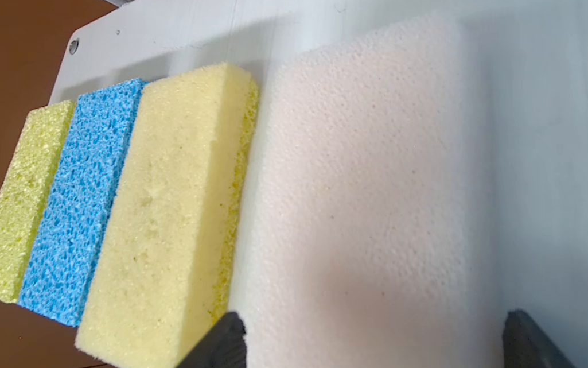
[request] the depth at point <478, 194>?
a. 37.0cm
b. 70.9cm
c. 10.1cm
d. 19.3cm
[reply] c.
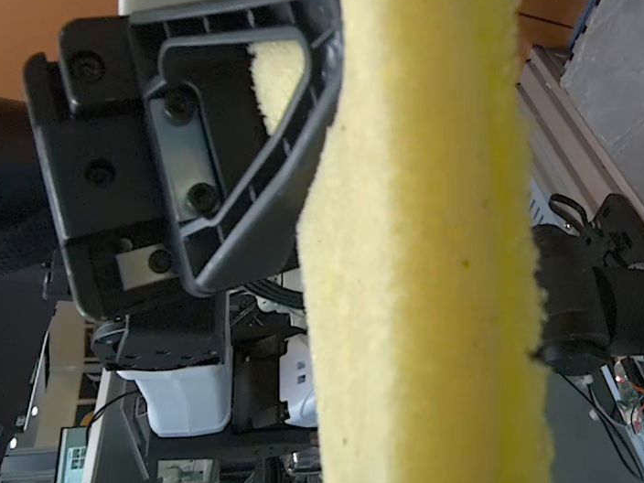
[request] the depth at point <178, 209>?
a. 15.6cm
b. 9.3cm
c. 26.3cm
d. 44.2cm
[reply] a.
